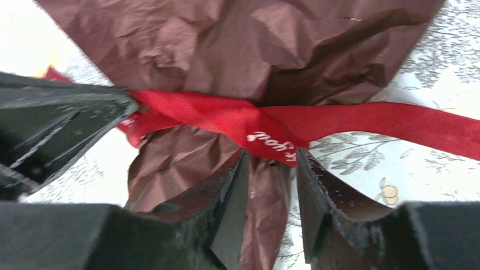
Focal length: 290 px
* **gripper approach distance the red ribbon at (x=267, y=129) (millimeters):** 23
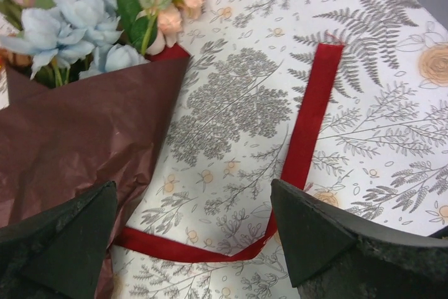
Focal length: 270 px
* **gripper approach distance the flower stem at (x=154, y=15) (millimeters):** 220
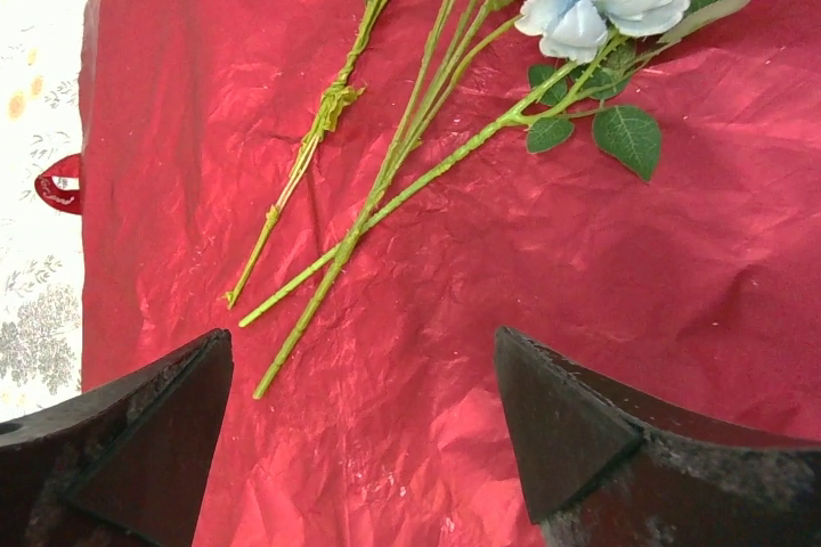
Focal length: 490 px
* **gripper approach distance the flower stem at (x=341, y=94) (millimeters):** 198
